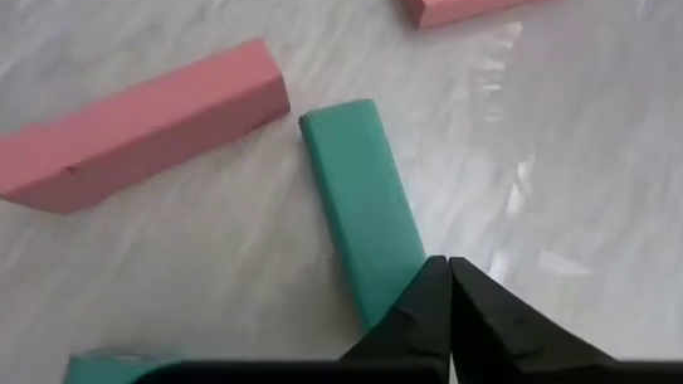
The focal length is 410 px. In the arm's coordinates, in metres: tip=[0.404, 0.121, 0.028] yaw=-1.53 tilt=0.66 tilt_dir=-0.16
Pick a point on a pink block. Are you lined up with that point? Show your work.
Pink block: pixel (77, 158)
Going straight down, the gripper lands at: (421, 289)
Error right in the image ≈ -0.094 m
Error up in the image ≈ 0.028 m
Image right, in the arm's axes = (cos(yaw), sin(yaw)) = (cos(-1.53), sin(-1.53)) = (0.041, -0.999)
Image up, in the arm's axes = (-sin(yaw), cos(yaw)) = (0.999, 0.041)
Move = error right × image right + error up × image up = -0.094 × (0.041, -0.999) + 0.028 × (0.999, 0.041) = (0.024, 0.095) m
Target = tip + move = (0.404, 0.121) + (0.024, 0.095) = (0.428, 0.216) m
Length of the move = √(0.024² + 0.095²) = 0.098 m
Lined up (within 0.02 m)? 0.098 ≥ 0.02, so no
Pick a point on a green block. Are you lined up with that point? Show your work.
Green block: pixel (367, 209)
Going straight down, the gripper lands at: (421, 289)
Error right in the image ≈ -0.020 m
Error up in the image ≈ 0.019 m
Image right, in the arm's axes = (cos(yaw), sin(yaw)) = (cos(-1.53), sin(-1.53)) = (0.041, -0.999)
Image up, in the arm's axes = (-sin(yaw), cos(yaw)) = (0.999, 0.041)
Move = error right × image right + error up × image up = -0.020 × (0.041, -0.999) + 0.019 × (0.999, 0.041) = (0.018, 0.021) m
Target = tip + move = (0.404, 0.121) + (0.018, 0.021) = (0.422, 0.142) m
Length of the move = √(0.018² + 0.021²) = 0.028 m
Lined up (within 0.02 m)? 0.028 ≥ 0.02, so no
